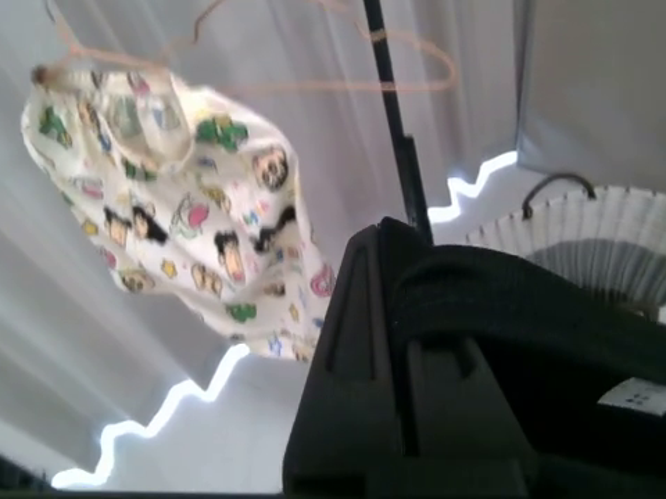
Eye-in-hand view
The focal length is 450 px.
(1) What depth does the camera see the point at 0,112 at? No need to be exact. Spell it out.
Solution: eight hundred twenty-eight millimetres
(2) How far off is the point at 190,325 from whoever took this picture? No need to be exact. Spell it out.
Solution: one thousand two hundred thirty-three millimetres
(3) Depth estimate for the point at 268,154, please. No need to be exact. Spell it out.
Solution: four hundred six millimetres
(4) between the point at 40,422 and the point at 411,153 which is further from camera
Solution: the point at 40,422
